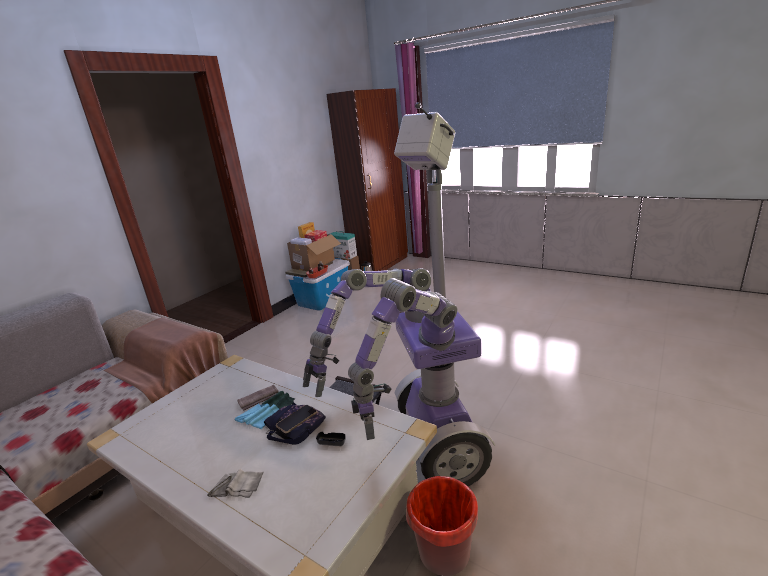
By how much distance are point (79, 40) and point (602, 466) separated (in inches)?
142.72

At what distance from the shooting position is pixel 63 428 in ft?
6.682

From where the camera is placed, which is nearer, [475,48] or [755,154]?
[755,154]

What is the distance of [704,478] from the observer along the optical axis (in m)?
1.957

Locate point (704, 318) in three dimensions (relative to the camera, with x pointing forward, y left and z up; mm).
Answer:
(3239, -2415, -230)

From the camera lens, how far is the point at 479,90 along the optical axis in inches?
162.05

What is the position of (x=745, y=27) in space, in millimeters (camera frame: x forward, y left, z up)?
(3000, -2523, 1818)

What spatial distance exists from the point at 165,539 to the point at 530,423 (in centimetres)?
189.0

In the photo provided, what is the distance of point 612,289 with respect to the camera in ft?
12.615

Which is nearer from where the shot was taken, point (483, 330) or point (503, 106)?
point (483, 330)

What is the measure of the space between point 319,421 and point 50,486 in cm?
126.4

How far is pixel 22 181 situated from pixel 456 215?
3.678 meters

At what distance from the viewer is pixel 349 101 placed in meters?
4.044

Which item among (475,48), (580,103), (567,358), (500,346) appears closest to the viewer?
(567,358)

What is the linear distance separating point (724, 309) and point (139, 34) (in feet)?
15.043

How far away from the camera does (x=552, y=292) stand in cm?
390.5

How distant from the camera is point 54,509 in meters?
1.960

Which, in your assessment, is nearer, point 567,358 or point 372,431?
point 372,431

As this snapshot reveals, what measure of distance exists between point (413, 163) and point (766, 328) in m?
3.037

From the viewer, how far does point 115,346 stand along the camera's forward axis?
262.8 centimetres

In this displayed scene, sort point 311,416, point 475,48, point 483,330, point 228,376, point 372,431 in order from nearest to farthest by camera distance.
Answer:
1. point 372,431
2. point 311,416
3. point 228,376
4. point 483,330
5. point 475,48

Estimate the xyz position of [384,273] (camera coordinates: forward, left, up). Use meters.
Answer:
(1.939, -0.002, 0.065)

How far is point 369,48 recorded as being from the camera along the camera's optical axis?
4.595 metres
